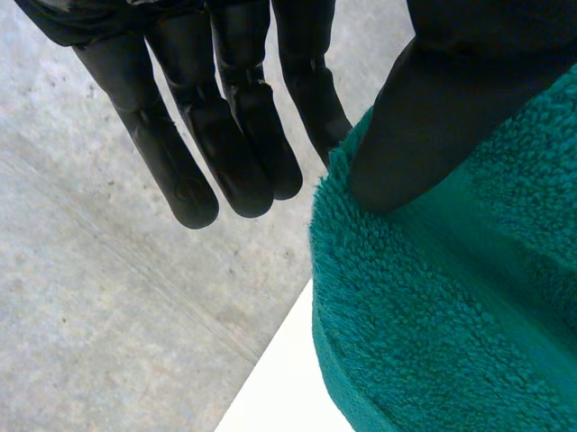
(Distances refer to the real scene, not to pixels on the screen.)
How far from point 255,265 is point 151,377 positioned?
273mm

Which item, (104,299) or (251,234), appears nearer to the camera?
(104,299)

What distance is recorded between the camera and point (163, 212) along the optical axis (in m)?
0.66

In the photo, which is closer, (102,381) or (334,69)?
(102,381)

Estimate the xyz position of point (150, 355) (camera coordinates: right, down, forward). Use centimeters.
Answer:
(-23.7, 23.3, 60.0)

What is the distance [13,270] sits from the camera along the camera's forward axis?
1.747 ft

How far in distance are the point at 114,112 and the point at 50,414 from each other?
20.08 inches

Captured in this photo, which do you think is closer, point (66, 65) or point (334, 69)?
point (66, 65)

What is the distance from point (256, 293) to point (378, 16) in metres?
0.96

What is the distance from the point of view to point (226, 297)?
687 mm

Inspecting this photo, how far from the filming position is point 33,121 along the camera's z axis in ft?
1.93

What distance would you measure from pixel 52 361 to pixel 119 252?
18.8 cm

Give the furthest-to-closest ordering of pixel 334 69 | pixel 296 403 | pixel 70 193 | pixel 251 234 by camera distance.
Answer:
pixel 334 69
pixel 251 234
pixel 70 193
pixel 296 403

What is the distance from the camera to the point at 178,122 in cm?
71.4

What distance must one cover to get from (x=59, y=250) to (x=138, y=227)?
12.7 cm

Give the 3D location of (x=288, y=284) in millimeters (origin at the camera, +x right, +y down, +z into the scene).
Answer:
(-1, 141, 759)

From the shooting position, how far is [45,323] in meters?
0.54

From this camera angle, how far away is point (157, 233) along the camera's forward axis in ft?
2.13

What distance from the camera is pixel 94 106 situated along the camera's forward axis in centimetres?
64.2

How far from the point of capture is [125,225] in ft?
2.05

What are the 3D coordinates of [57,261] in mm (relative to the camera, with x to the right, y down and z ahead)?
(-372, 68, 563)

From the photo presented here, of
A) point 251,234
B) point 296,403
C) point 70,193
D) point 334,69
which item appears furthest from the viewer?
point 334,69

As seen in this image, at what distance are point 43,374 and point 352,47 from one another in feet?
3.44
